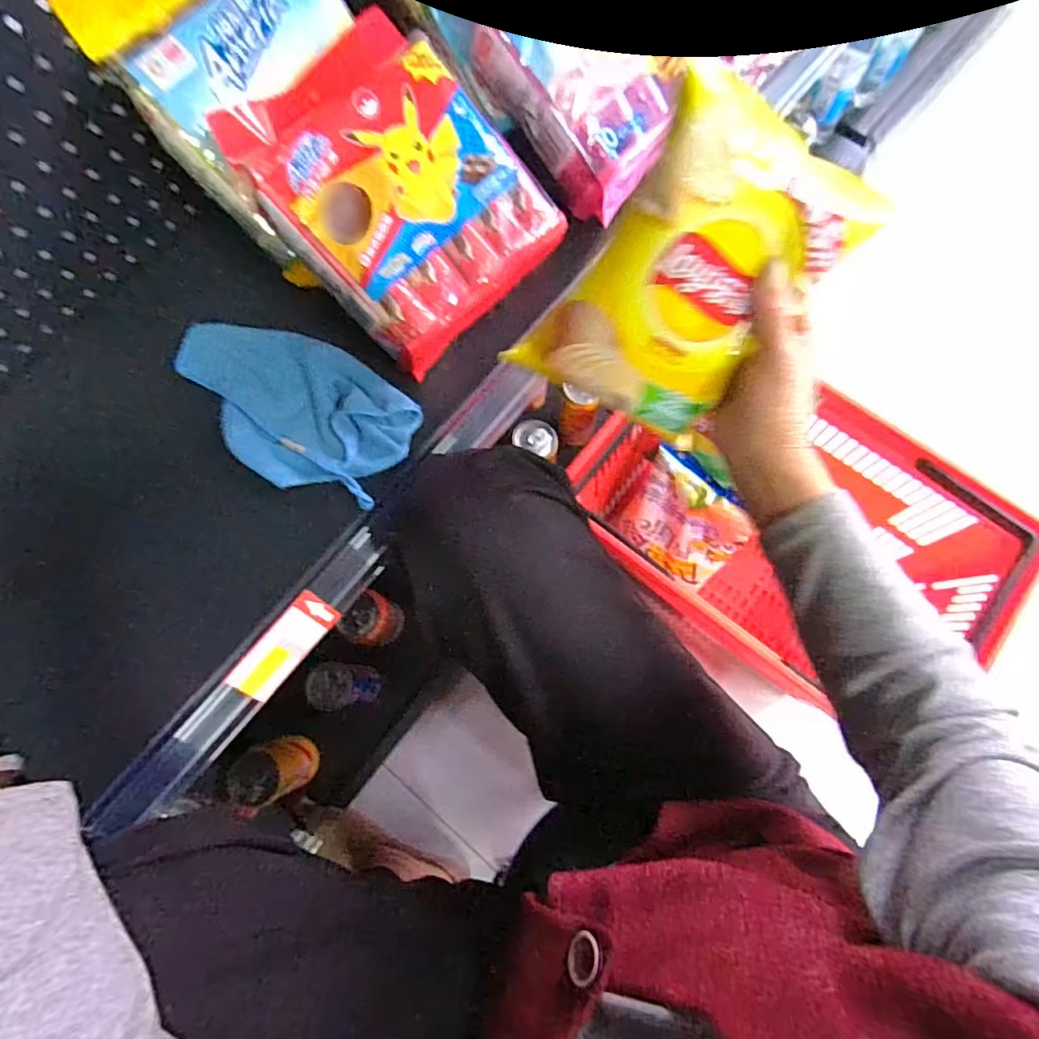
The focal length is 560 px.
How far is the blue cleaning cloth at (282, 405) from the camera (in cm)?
49.8
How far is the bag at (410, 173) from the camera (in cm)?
46.7
